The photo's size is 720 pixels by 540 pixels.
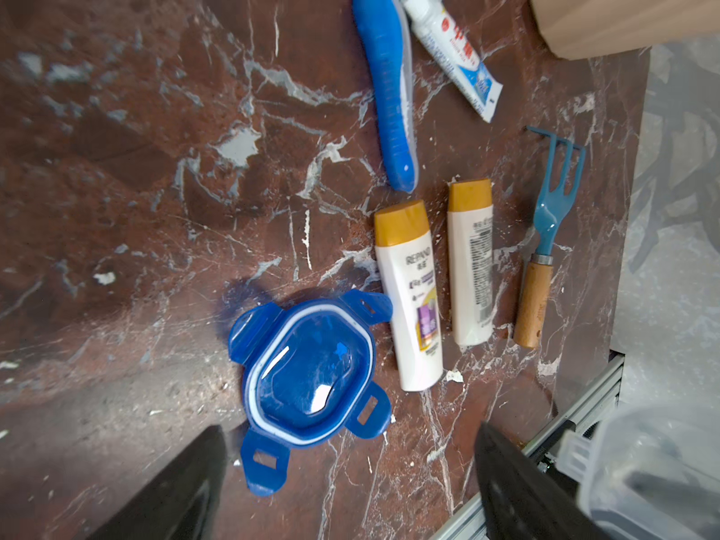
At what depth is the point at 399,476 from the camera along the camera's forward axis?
0.829 feet

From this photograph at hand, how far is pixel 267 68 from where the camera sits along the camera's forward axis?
144 millimetres

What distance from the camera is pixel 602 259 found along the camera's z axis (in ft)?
1.448

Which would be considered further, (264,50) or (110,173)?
(264,50)

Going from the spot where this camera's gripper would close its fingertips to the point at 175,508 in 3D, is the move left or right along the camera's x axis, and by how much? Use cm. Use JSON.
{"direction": "left", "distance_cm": 3.9}

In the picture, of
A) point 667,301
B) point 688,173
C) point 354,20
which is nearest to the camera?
point 354,20

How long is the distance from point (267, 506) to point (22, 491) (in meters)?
0.116

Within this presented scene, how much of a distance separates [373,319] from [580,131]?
32.6 centimetres

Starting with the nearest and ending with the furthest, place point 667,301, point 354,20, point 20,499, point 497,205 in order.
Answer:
point 20,499, point 354,20, point 497,205, point 667,301

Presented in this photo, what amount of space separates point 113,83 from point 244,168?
0.055 metres

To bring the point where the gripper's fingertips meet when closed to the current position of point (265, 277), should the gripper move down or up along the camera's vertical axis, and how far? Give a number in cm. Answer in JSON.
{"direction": "up", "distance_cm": 4.6}

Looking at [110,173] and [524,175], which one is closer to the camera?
[110,173]

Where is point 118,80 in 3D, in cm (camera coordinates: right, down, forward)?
(-9.4, -6.9, 11.3)

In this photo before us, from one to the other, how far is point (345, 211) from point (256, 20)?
9.6 centimetres

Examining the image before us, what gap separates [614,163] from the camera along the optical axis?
1.342 ft

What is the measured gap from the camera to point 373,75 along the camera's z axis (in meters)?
0.174

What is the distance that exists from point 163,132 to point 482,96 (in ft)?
0.696

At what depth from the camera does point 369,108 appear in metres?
0.182

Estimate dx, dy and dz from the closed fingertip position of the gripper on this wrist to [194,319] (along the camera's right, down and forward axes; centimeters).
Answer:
(-7.7, -2.8, 4.8)

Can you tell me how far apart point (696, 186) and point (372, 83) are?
1.855 feet

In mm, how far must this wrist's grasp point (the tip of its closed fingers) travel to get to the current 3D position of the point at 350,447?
139

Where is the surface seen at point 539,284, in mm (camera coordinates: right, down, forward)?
(173, 13, 300)

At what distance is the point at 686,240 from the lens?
0.486 m

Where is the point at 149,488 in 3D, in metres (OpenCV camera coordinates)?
(-0.049, 0.047, 0.068)

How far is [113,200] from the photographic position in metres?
0.118

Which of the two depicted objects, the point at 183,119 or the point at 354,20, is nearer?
the point at 183,119

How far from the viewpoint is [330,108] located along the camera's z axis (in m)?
0.167
